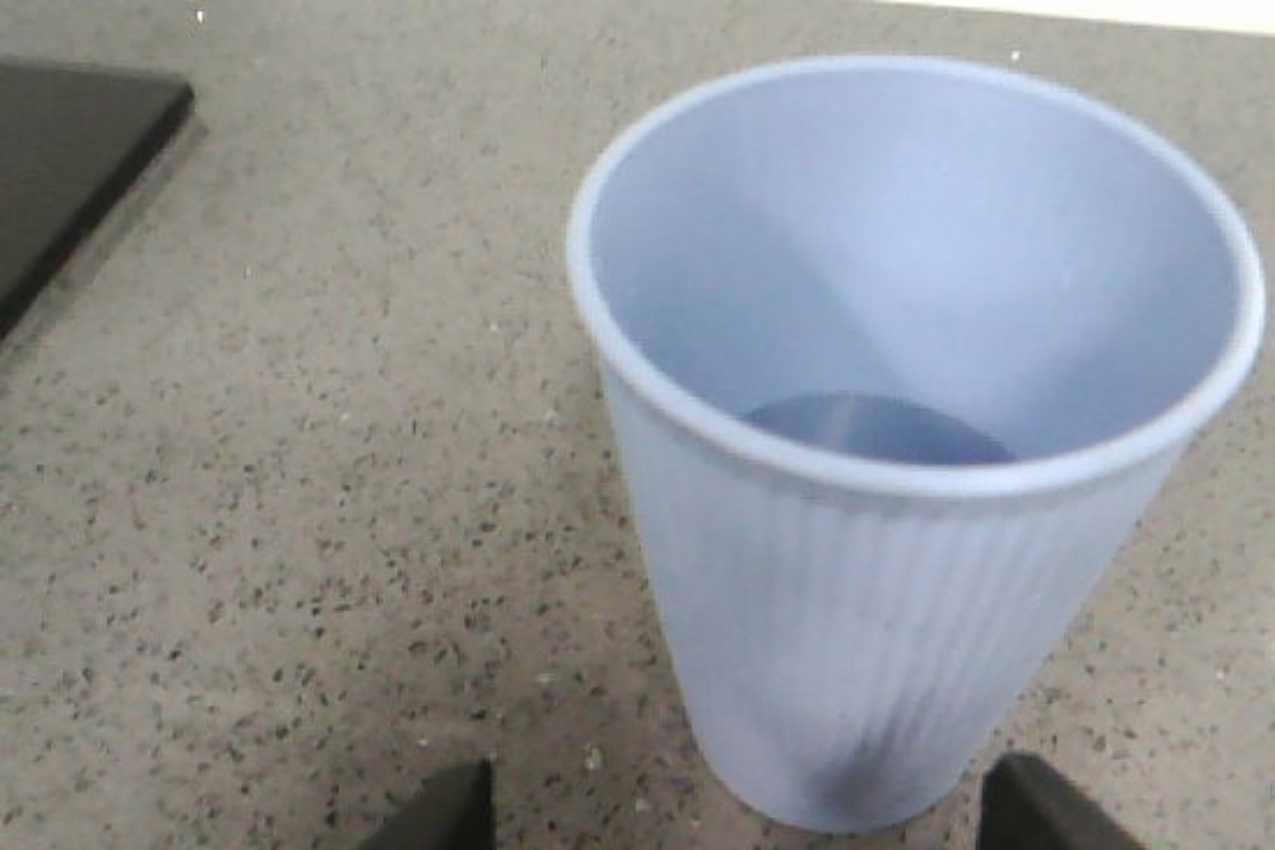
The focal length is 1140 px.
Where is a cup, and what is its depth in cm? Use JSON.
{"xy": [920, 312], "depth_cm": 17.9}
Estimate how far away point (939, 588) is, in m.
0.129
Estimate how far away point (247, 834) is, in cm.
19.9
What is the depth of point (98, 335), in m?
0.280
